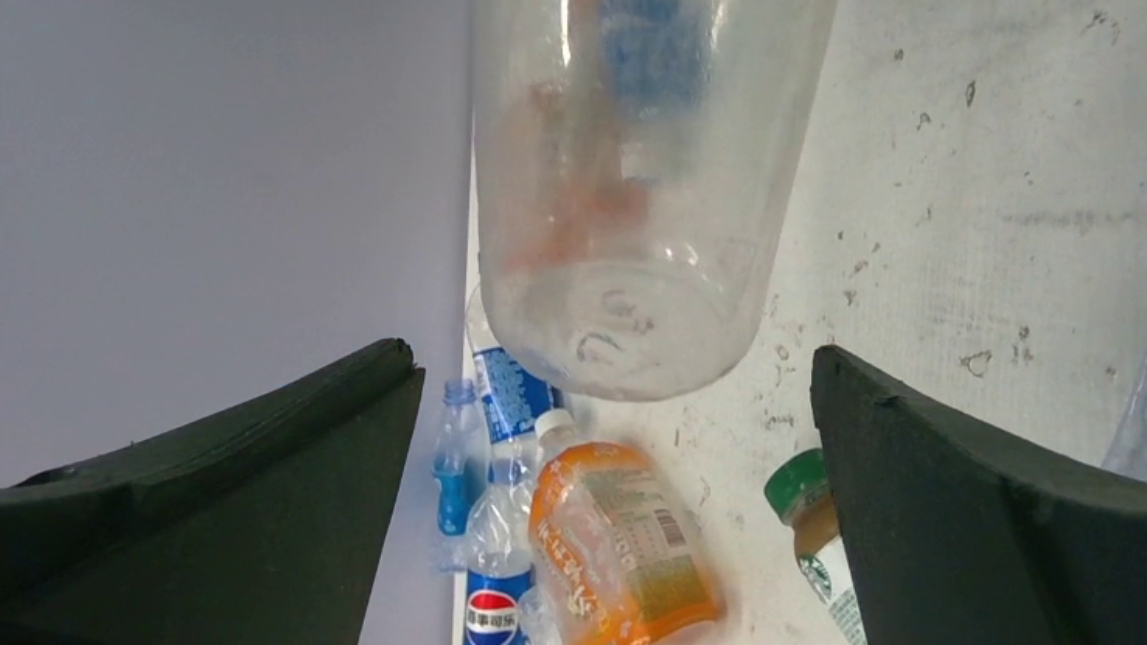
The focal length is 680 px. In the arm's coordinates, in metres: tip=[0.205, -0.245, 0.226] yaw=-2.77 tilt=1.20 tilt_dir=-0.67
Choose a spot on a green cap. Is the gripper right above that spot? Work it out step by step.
Green cap: at (799, 482)
Where the gripper would land: (1031, 338)
Offset right in the picture ~ -0.090 m
Offset up in the picture ~ -0.072 m
Picture right, in the arm's axes = (cos(yaw), sin(yaw)) = (cos(-2.77), sin(-2.77)) = (-0.932, -0.363)
Picture up, in the arm's axes = (-sin(yaw), cos(yaw)) = (0.363, -0.932)
Move = offset right * picture right + offset up * picture up = -0.090 * (-0.932, -0.363) + (-0.072) * (0.363, -0.932) = (0.058, 0.100) m
Goal = tip + move = (0.205, -0.245) + (0.058, 0.100) = (0.263, -0.145) m
Length of the move = sqrt(0.058**2 + 0.100**2) = 0.116 m
Lined up (within 0.02 m)? 0.116 >= 0.02, so no
